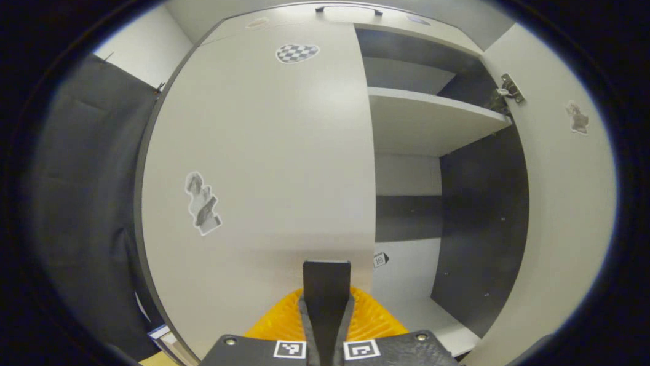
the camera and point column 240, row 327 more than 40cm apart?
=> no
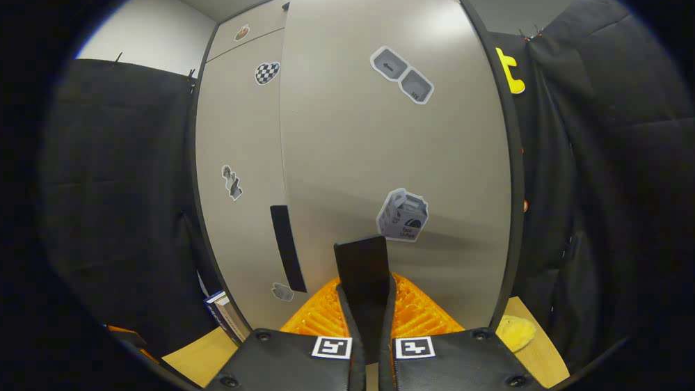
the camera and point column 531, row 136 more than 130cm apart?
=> no
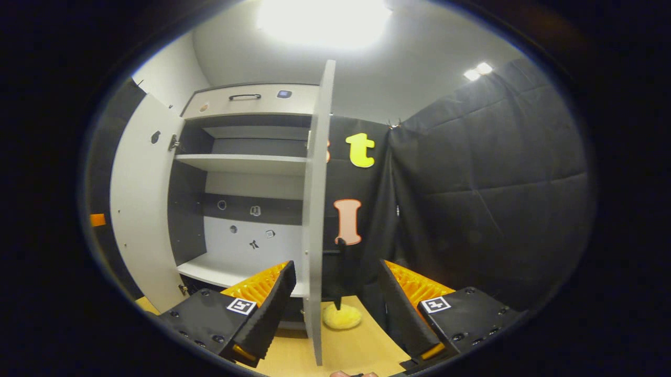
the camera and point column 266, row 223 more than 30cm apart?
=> yes
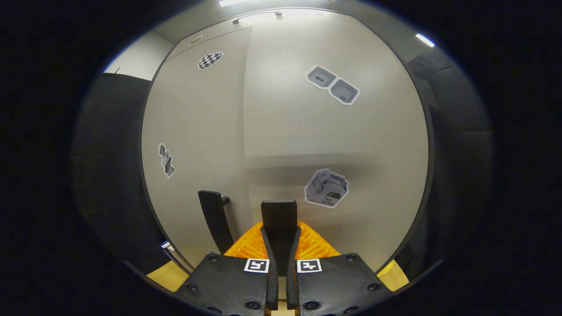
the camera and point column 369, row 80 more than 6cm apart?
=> yes
